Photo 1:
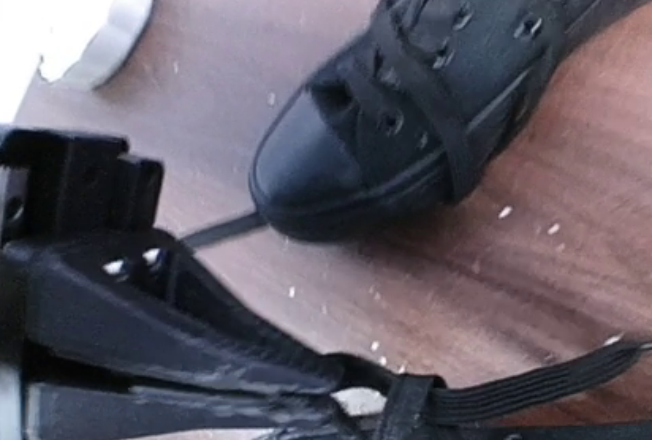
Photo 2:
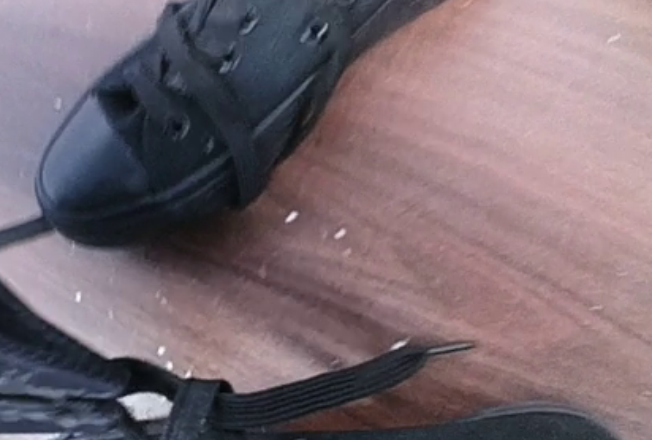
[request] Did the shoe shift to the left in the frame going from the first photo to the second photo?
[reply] yes
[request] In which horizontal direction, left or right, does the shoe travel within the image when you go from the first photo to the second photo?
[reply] left
